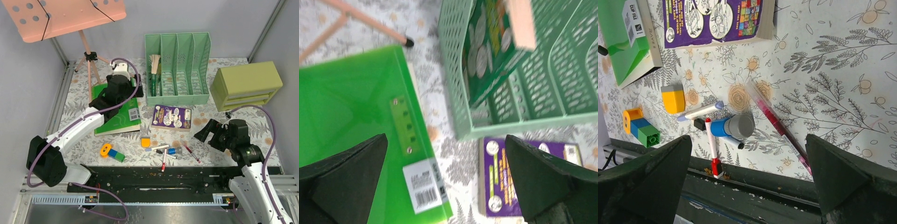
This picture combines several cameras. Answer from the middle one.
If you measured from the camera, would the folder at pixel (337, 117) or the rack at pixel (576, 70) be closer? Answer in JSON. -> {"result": "folder"}
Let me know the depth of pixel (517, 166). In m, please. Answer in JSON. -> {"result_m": 0.124}
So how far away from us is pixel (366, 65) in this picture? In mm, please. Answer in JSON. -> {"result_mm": 367}
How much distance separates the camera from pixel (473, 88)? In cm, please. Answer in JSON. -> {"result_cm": 33.3}
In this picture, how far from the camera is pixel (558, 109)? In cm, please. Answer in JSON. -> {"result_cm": 33.6}
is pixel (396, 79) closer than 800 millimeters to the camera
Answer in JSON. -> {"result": true}
